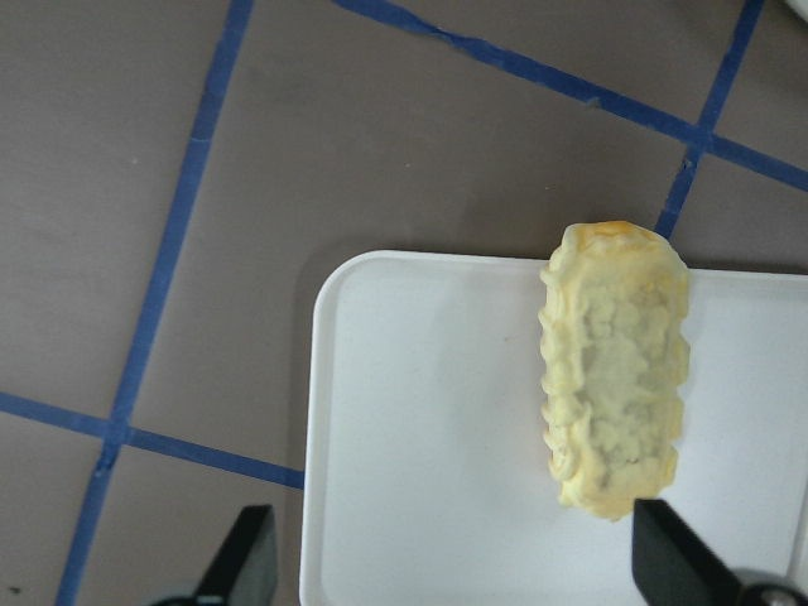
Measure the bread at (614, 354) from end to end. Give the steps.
Real size ≈ 14.7 cm
Endpoints: (612, 222), (617, 518)
Apparent size = √((617 − 612)² + (518 − 222)²) = 296 px
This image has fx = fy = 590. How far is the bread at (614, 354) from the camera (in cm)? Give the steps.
Depth = focal length × real size ÷ apparent size = 590 × 14.7 ÷ 296 = 29.3 cm
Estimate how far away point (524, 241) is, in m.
0.302
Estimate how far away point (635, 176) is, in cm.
30.2
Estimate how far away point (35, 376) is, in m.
0.289
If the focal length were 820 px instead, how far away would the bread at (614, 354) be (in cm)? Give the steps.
Depth = focal length × real size ÷ apparent size = 820 × 14.7 ÷ 296 = 40.7 cm
